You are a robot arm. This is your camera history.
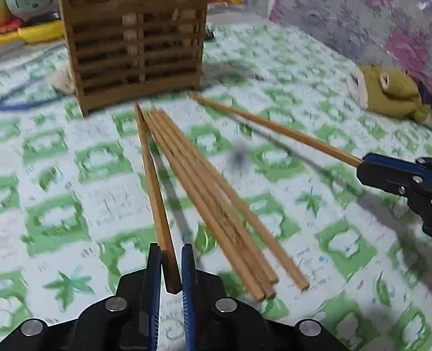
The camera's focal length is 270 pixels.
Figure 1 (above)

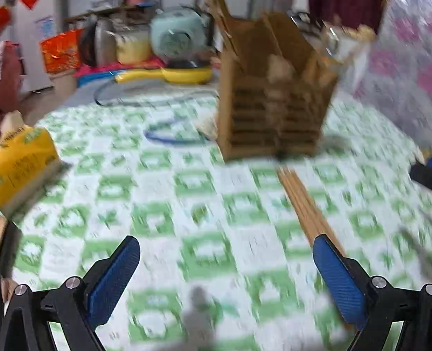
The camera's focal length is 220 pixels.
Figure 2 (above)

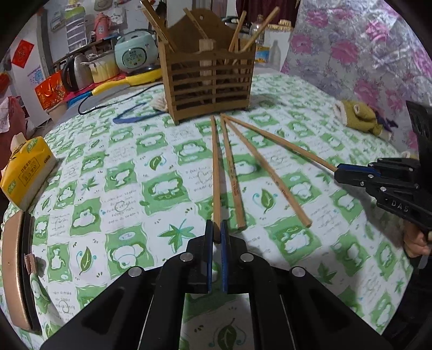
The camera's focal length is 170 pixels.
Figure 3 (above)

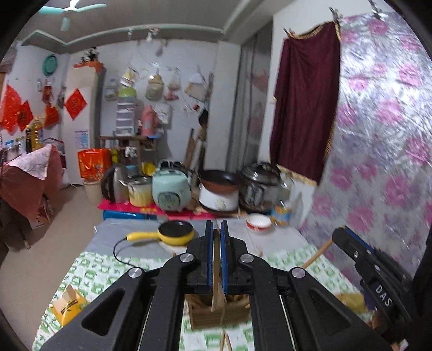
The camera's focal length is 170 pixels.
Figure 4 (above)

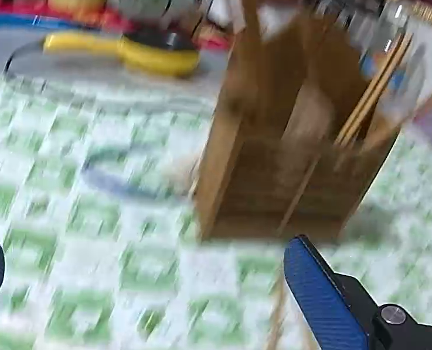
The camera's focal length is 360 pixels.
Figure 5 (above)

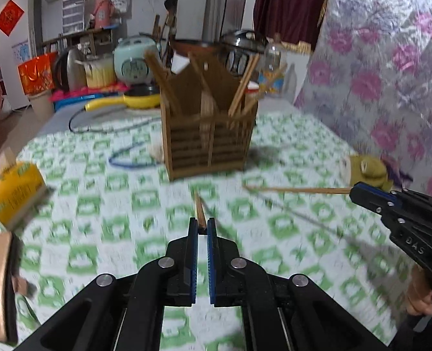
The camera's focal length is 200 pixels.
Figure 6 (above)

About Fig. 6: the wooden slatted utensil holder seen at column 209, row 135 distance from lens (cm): 30.6
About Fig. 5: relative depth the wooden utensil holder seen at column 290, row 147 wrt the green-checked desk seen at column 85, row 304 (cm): 3.8
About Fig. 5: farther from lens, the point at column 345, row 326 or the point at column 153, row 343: point at column 153, row 343
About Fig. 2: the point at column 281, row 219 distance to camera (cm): 21.4
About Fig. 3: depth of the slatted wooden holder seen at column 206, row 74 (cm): 21.3
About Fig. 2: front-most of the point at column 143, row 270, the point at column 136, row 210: point at column 143, row 270
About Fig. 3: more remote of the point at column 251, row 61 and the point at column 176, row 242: point at column 251, row 61
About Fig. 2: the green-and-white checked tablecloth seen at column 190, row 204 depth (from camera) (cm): 22.3
